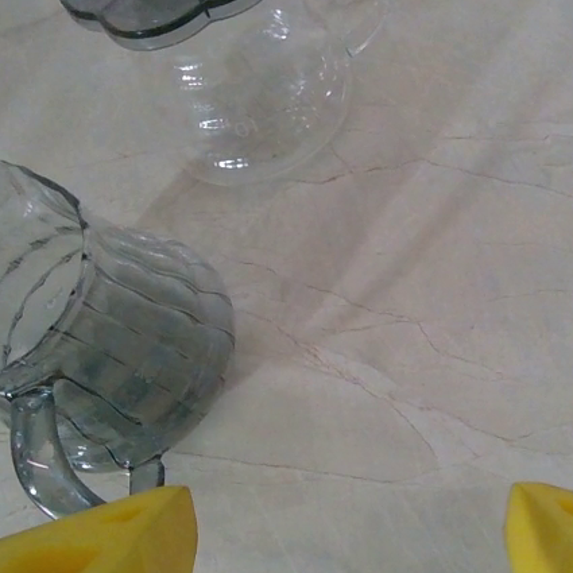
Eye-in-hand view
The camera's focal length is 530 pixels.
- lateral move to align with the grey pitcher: left by 3.2 inches
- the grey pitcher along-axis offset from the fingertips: 3.1 inches
